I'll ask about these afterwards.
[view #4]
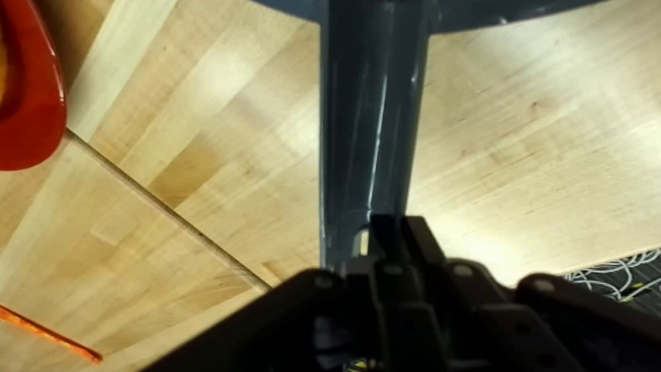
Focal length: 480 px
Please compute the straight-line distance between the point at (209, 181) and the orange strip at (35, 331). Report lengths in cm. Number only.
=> 52.7
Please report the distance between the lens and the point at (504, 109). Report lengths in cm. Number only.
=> 22.6
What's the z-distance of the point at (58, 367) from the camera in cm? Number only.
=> 78.6
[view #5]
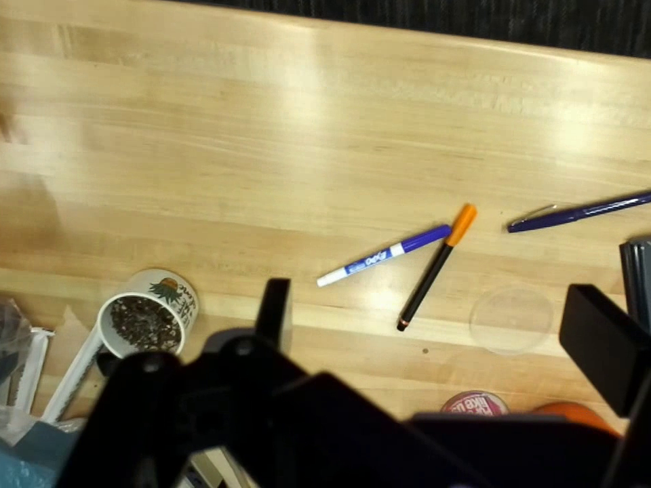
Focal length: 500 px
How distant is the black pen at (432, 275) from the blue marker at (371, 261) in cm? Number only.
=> 6.0
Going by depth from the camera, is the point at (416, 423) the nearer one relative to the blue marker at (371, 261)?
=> Yes
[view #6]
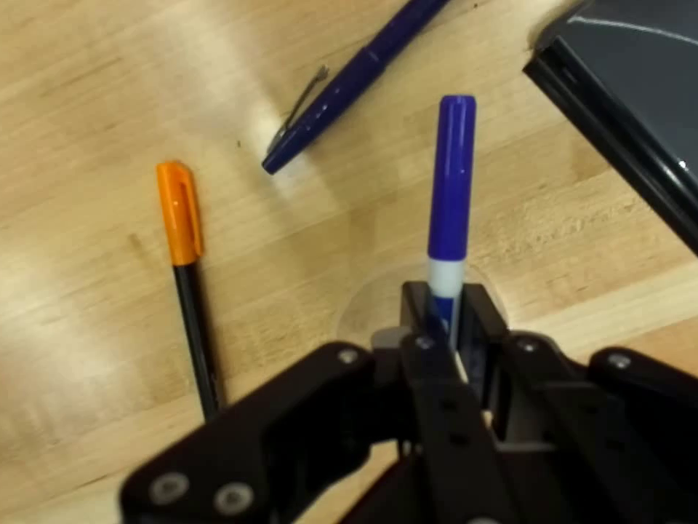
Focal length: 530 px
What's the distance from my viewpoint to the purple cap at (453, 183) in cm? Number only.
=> 15.4
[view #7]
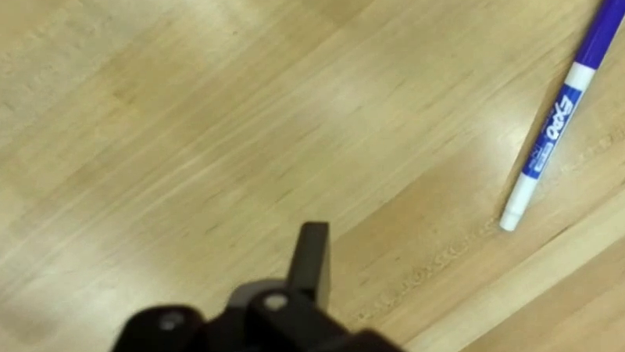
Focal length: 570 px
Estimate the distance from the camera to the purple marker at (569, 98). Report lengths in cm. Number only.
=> 25.6
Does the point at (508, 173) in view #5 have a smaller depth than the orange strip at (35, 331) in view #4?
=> Yes
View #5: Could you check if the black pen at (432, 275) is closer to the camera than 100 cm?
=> Yes
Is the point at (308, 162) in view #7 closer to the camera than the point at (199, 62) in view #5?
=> Yes
